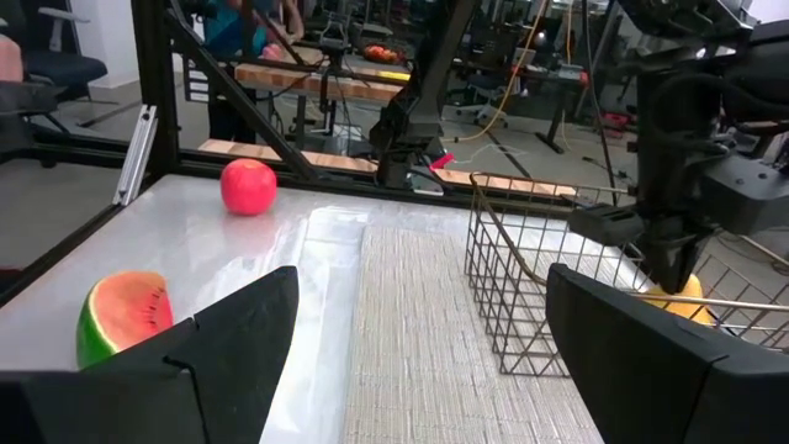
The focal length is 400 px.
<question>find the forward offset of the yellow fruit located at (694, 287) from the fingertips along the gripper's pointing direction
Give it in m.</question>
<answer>0.231</answer>
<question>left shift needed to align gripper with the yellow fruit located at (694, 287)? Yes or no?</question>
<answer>no</answer>
